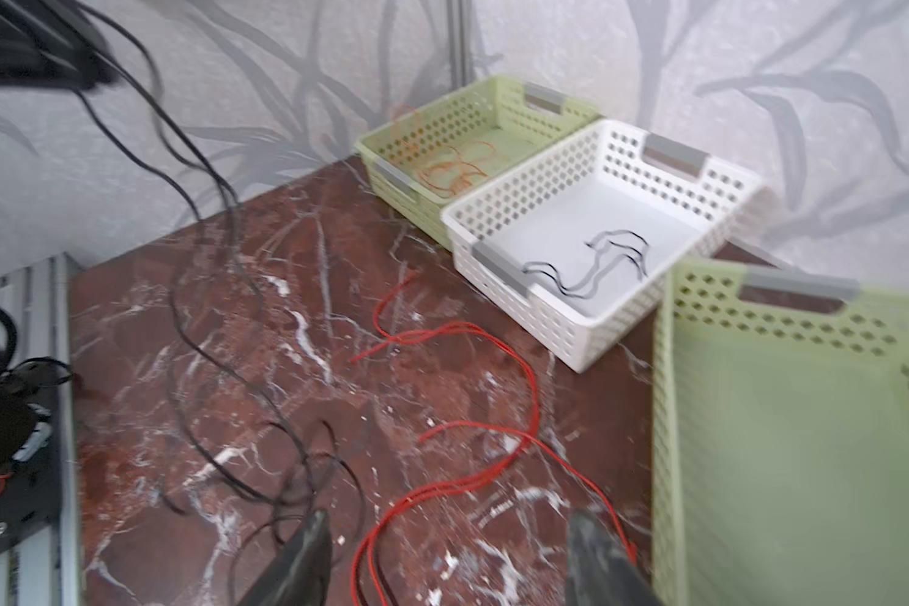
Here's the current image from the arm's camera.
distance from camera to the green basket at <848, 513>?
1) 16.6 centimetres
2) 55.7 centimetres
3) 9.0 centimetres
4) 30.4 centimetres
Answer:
4)
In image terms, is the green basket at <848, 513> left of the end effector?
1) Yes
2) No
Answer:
2)
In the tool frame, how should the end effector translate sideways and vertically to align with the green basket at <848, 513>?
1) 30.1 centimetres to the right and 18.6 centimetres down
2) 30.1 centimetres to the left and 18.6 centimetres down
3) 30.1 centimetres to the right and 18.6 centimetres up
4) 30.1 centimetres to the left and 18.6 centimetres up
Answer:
1)
